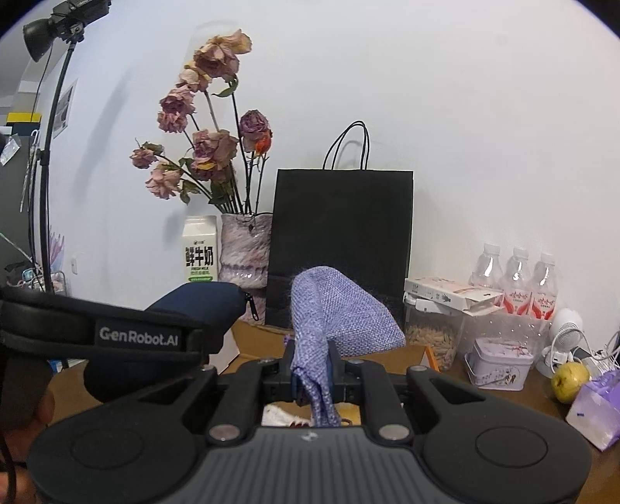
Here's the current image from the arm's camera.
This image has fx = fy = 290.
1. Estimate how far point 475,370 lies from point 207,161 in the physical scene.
0.571 m
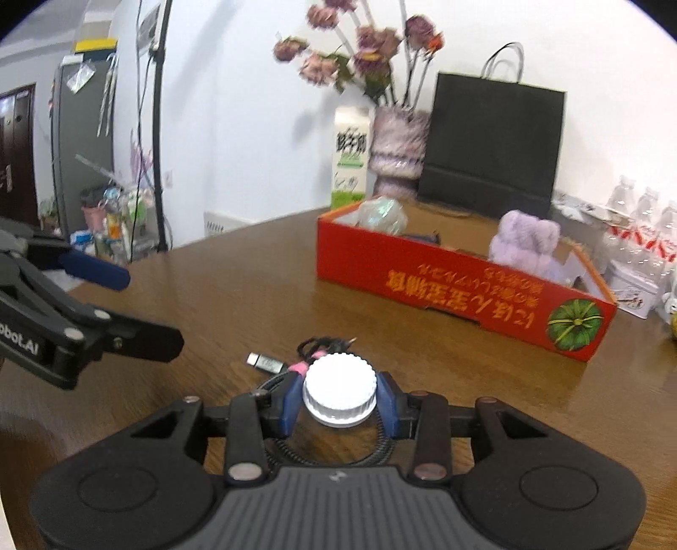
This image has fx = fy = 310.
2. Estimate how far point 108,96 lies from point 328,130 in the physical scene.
2.360 m
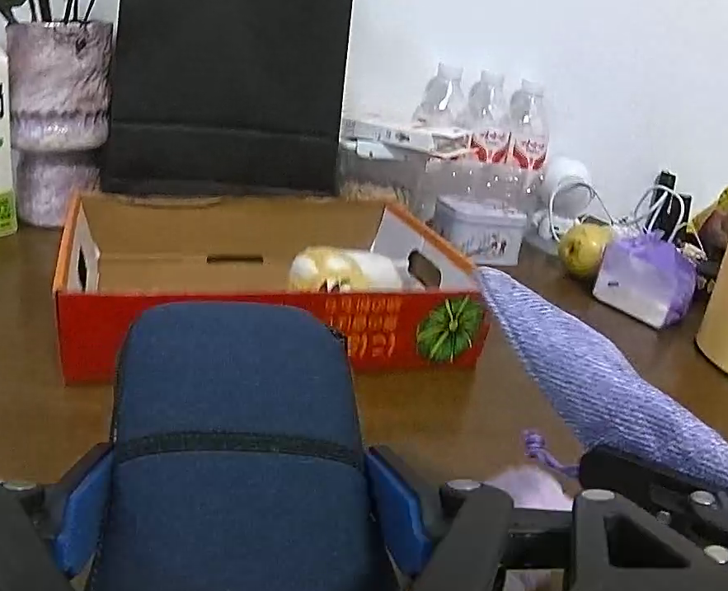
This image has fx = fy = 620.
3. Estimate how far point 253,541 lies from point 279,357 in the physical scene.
0.058 m
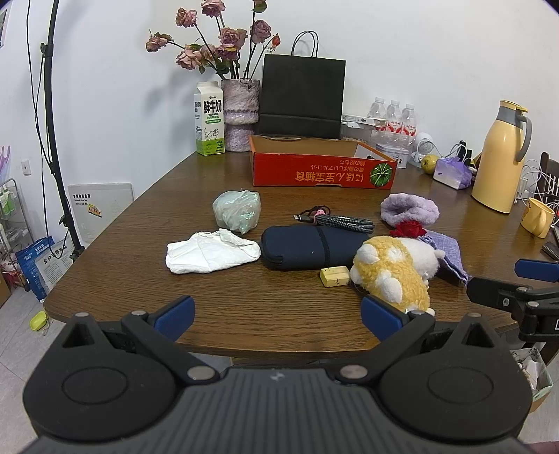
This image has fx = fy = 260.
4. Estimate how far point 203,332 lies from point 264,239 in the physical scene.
0.137 m
